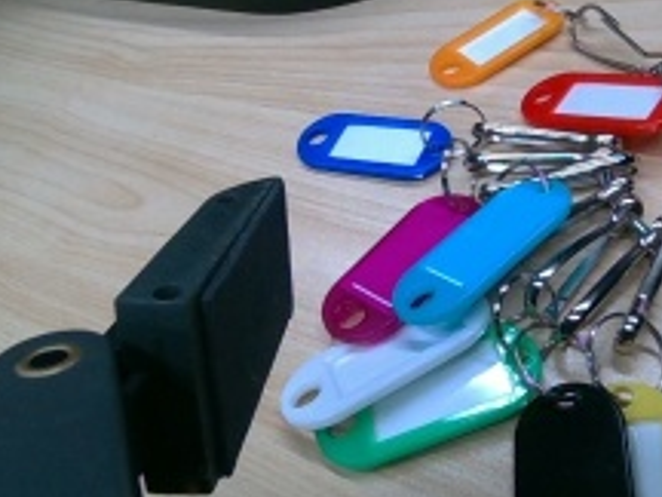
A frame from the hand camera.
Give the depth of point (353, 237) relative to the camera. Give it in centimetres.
Approximately 17.1 centimeters.
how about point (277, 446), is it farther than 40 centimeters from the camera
No
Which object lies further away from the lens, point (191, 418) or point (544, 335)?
I think point (544, 335).
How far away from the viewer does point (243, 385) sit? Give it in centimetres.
About 8.4 centimeters.
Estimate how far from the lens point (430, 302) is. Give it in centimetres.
Roughly 13.9 centimeters from the viewpoint.
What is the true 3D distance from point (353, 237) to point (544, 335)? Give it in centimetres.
approx 5.7 centimeters
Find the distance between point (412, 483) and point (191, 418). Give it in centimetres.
approx 6.7 centimeters
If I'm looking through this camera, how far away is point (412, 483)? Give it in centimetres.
12.8 centimeters from the camera.
